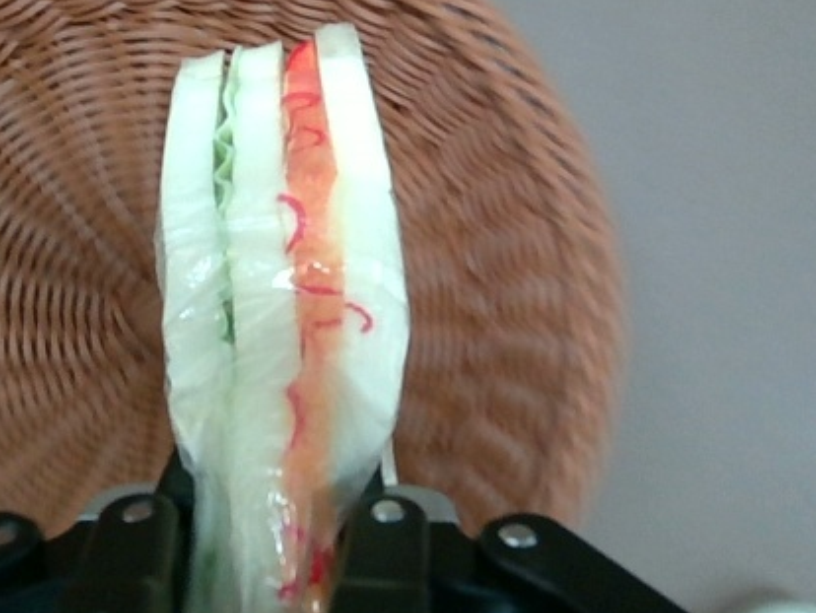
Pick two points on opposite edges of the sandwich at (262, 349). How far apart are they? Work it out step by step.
Physical size ≈ 4.2 cm
Edges: (165, 355), (409, 342)
Size in the image = √((409 − 165)² + (355 − 342)²) = 244 px
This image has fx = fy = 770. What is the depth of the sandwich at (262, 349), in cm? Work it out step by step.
Depth = focal length × physical size / size in the image = 770 × 4.2 / 244 = 13.3 cm
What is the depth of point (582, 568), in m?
0.102
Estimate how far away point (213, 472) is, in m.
0.122
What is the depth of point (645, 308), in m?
0.312
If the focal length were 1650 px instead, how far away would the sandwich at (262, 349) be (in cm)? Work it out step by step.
Depth = focal length × physical size / size in the image = 1650 × 4.2 / 244 = 28.4 cm
